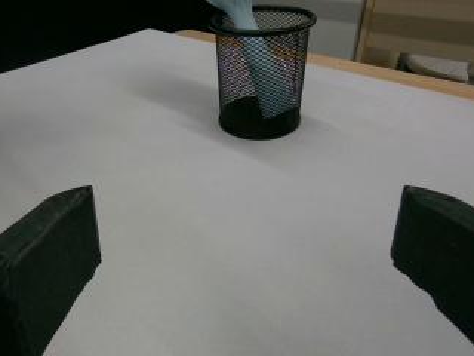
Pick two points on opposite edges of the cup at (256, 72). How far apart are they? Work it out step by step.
Real span ~ 7.6 cm
Endpoints: (218, 70), (304, 75)
Apparent span = sqrt((304 - 218)**2 + (75 - 70)**2) = 86 px
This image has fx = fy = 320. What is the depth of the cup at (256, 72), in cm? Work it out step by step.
Depth = focal length * real span / apparent span = 320 * 7.6 / 86 = 28.3 cm
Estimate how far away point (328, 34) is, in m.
1.417
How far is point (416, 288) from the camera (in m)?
0.175
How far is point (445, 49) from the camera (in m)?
1.198
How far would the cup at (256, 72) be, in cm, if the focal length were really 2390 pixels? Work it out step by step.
Depth = focal length * real span / apparent span = 2390 * 7.6 / 86 = 211.2 cm
